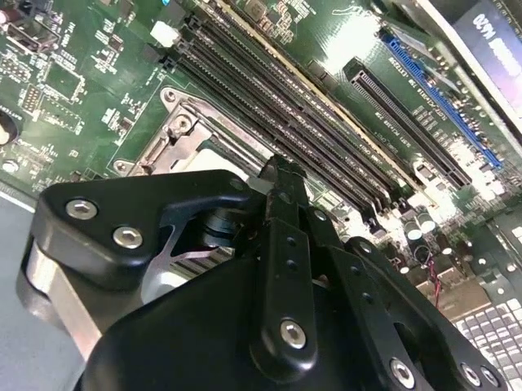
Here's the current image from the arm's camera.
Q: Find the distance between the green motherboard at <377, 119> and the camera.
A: 161 millimetres
